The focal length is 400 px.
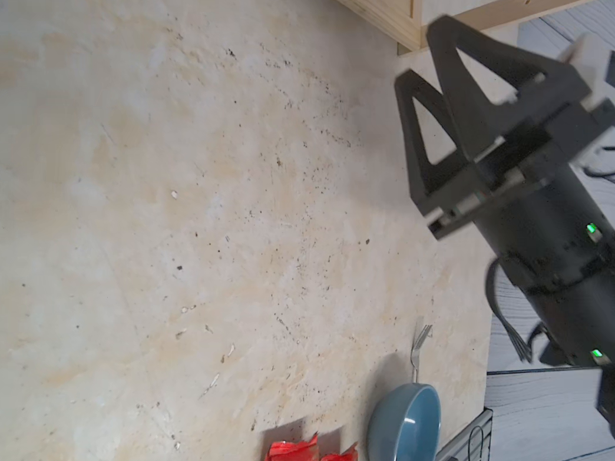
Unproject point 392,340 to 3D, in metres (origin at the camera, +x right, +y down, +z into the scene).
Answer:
(0.094, 0.117, 0.439)

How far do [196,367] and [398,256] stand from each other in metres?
0.270

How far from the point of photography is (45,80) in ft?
0.579

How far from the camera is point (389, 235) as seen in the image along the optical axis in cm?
42.3

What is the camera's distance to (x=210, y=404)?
0.248 meters

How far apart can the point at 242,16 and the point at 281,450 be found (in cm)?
28.5

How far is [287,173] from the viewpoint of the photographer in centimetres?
30.1

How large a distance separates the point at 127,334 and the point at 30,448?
0.210ft

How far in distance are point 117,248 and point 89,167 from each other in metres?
0.039

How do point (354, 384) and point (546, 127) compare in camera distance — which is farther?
point (354, 384)

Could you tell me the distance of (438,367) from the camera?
0.547 meters

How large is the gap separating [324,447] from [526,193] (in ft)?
0.879

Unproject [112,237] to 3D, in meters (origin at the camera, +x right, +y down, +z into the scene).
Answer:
(-0.101, 0.004, 0.199)

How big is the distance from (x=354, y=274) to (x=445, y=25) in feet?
0.689

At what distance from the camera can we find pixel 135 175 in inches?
8.20

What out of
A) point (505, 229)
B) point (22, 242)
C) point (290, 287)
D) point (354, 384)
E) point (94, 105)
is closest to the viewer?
point (22, 242)

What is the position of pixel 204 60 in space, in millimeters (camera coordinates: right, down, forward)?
(-62, -93, 243)

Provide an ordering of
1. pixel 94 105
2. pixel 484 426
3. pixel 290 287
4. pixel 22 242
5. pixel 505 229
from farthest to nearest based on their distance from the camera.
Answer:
pixel 484 426 → pixel 290 287 → pixel 505 229 → pixel 94 105 → pixel 22 242

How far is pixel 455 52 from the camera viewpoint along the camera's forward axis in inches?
8.42

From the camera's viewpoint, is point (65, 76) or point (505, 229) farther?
point (505, 229)

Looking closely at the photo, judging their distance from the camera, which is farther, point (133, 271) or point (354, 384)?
point (354, 384)

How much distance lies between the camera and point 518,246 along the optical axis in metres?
0.219

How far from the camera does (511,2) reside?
35.7 cm
